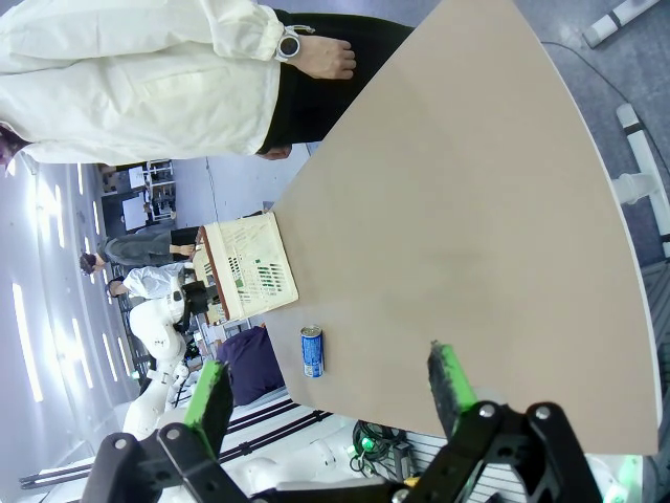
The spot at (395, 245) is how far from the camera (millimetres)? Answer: It's 616 millimetres away.
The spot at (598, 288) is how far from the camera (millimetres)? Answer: It's 328 millimetres away.
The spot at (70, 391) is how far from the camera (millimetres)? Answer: It's 3479 millimetres away.
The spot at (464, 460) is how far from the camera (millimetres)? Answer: It's 89 millimetres away.
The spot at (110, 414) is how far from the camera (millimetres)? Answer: It's 4848 millimetres away.
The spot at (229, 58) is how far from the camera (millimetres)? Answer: It's 627 millimetres away.
